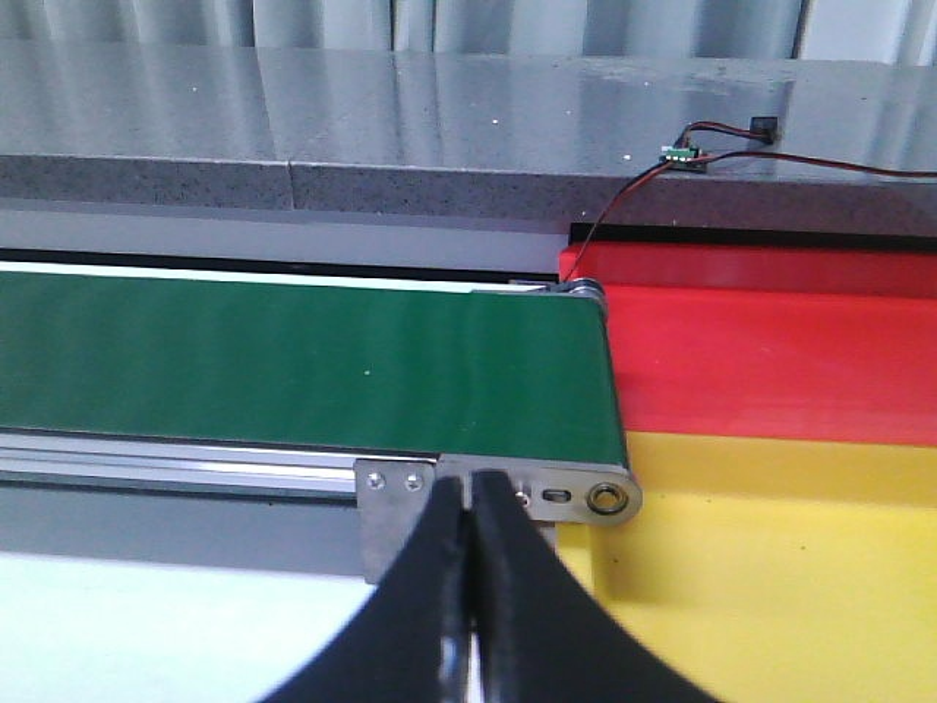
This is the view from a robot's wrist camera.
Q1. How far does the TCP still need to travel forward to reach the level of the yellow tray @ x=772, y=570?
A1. Approximately 6.7 in.

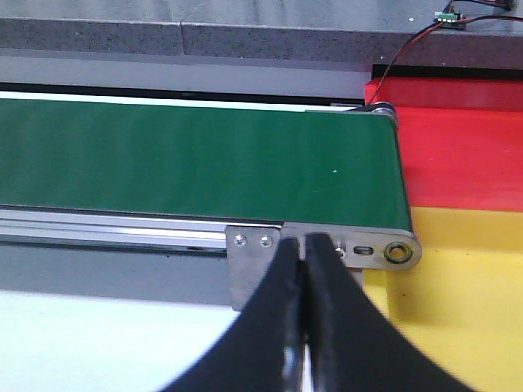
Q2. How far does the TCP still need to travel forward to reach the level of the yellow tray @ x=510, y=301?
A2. Approximately 6.7 in.

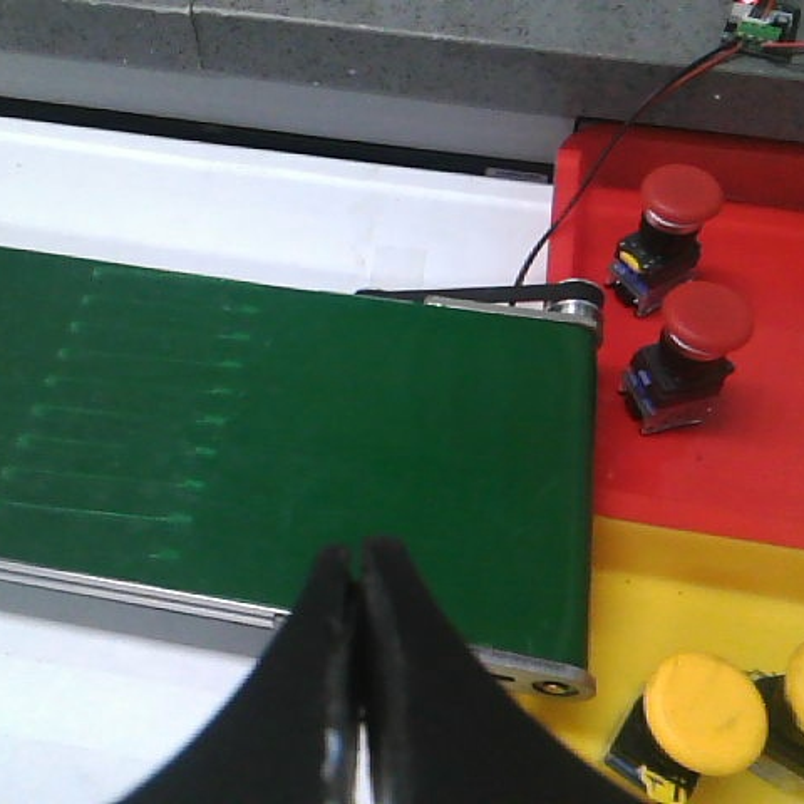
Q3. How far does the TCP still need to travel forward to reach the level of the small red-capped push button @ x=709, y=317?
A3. Approximately 9.8 in.

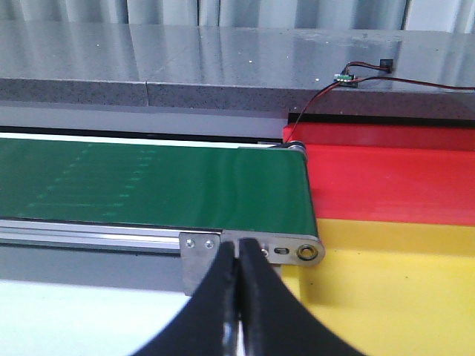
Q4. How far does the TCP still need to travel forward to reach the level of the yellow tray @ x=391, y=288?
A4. Approximately 6.7 in.

